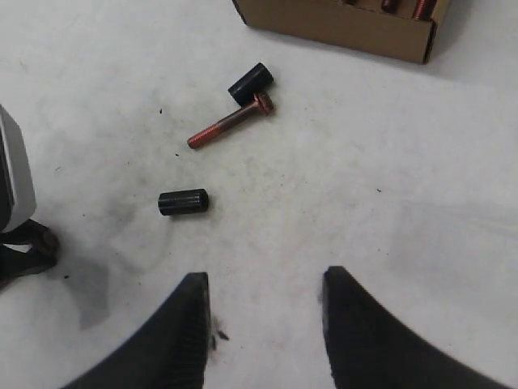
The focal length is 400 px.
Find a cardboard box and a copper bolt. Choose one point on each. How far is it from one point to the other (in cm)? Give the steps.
Cardboard box: at (358, 26), depth: about 26.3 cm
Copper bolt: at (261, 105), depth: about 28.9 cm
Difference across the image: about 8.0 cm
Depth difference = 28.9 - 26.3 = 2.6 cm
Straight-line distance = sqrt(difference across the image^2 + depth difference^2) = sqrt(8.0^2 + 2.6^2) = 8.4 cm
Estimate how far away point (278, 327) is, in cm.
26.0
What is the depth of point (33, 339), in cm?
29.5
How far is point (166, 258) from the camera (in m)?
0.287
